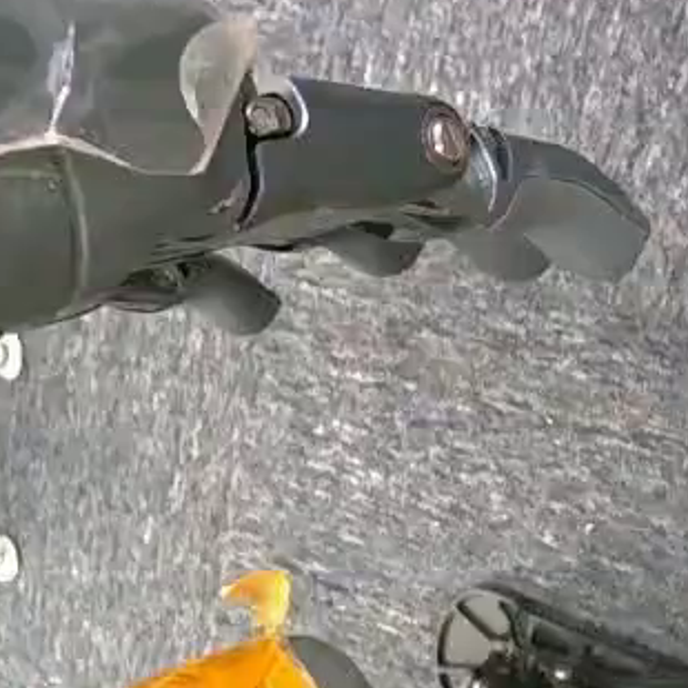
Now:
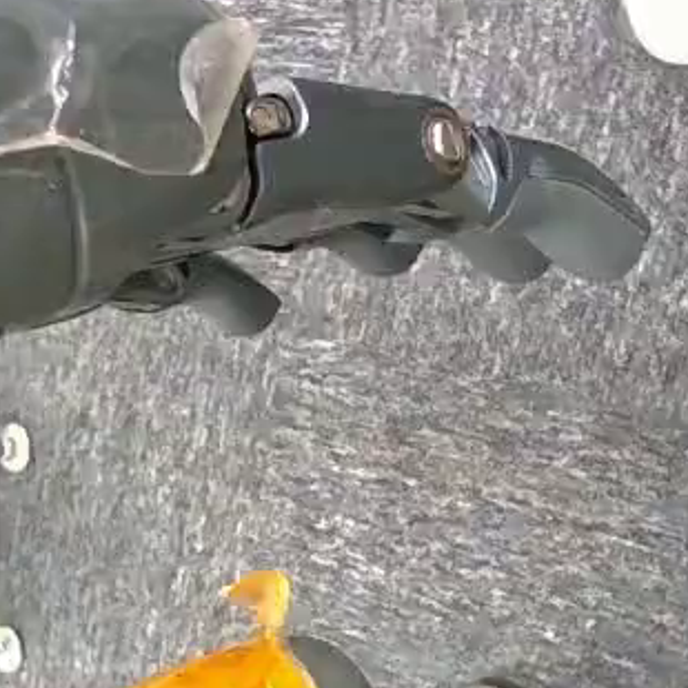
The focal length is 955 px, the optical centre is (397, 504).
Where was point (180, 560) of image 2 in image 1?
[177, 467]
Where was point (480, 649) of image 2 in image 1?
[478, 553]
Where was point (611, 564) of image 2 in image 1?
[611, 468]
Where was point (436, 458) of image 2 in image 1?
[435, 361]
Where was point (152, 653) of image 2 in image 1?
[148, 561]
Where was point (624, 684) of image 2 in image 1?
[621, 588]
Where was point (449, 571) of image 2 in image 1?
[447, 475]
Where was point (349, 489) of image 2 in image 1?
[347, 393]
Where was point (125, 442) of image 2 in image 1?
[119, 348]
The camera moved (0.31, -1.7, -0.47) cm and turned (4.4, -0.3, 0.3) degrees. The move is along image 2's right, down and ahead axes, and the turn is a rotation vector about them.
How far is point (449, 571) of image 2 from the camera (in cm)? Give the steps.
In image 1: (447, 475)
Lens distortion: small
With the camera's turn undone = (447, 475) rotated by (-4.4, 0.3, -0.3) degrees = (452, 548)
Parallax in y = 548 - 571 = -23 px
Pixels from centre = 548 - 504 = 44 px
Depth = (focal length * move down - pixels from centre * move ahead) / parallax = (955 * (-1.7) - 44 * (-0.47)) / (-23) = (-1623.5 - (-20.68)) / (-23) = -1602.82 / (-23) = 69.7 cm
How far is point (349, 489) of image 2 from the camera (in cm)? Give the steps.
In image 1: (347, 393)
Lens distortion: small
With the camera's turn undone = (347, 393) rotated by (-4.4, 0.3, -0.3) degrees = (352, 467)
Parallax in y = 467 - 489 = -22 px
Pixels from centre = 467 - 504 = -37 px
Depth = (focal length * move down - pixels from centre * move ahead) / parallax = (955 * (-1.7) - (-37) * (-0.47)) / (-22) = (-1623.5 - 17.39) / (-22) = -1640.89 / (-22) = 74.6 cm
